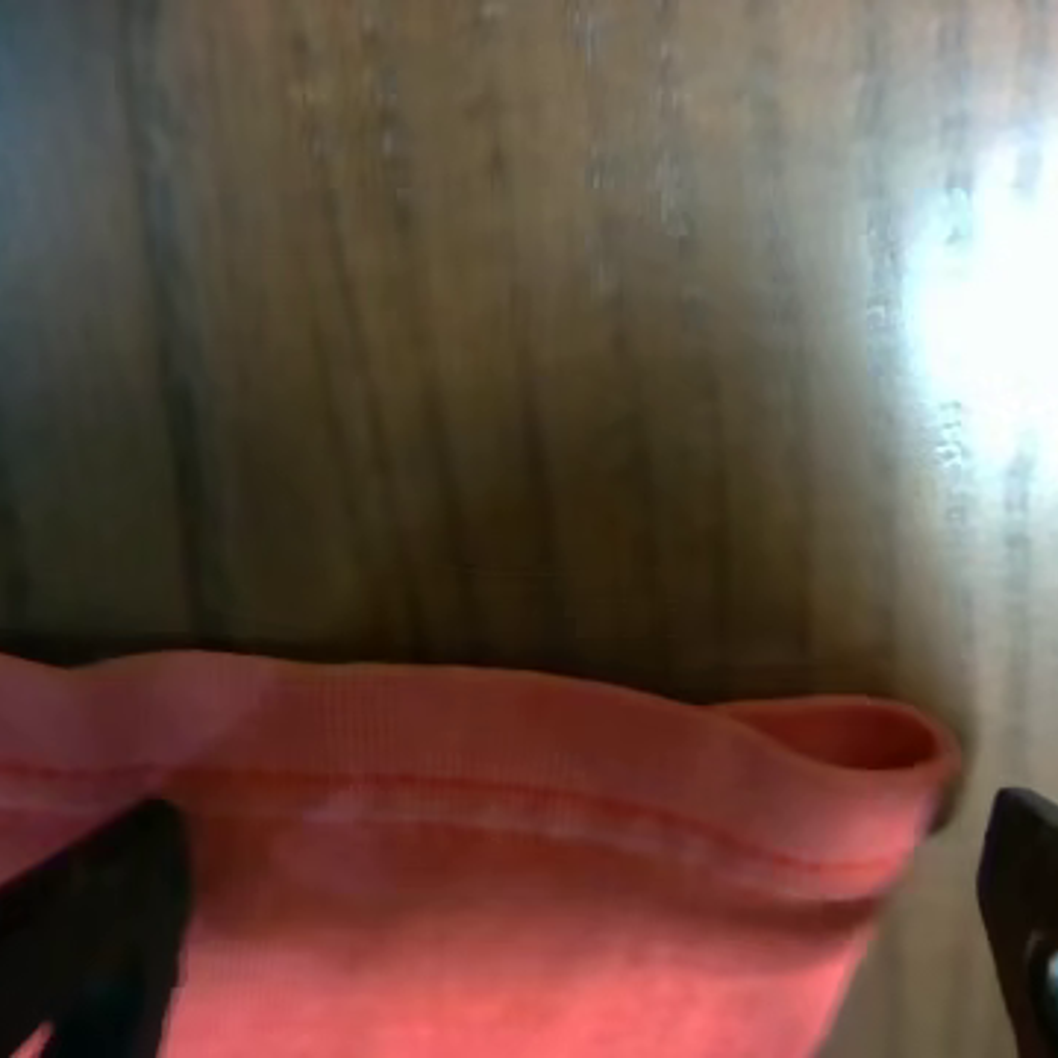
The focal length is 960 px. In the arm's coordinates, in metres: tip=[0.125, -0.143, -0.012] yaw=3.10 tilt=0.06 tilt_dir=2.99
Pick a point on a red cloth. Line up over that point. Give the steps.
Red cloth: at (536, 865)
Where the gripper would land: (574, 875)
Error right in the picture ≈ -0.004 m
Error up in the picture ≈ 0.005 m
Picture right, in the arm's axes = (cos(yaw), sin(yaw)) = (cos(3.10), sin(3.10)) = (-0.999, 0.042)
Picture up, in the arm's axes = (-sin(yaw), cos(yaw)) = (-0.042, -0.999)
Move = error right × picture right + error up × picture up = -0.004 × (-0.999, 0.042) + 0.005 × (-0.042, -0.999) = (0.004, -0.005) m
Goal = tip + move = (0.125, -0.143) + (0.004, -0.005) = (0.129, -0.148) m
Distance to move = √(0.004² + (-0.005)²) = 0.006 m
Lined up before moving (within 0.02 m)? 0.006 < 0.02, so yes
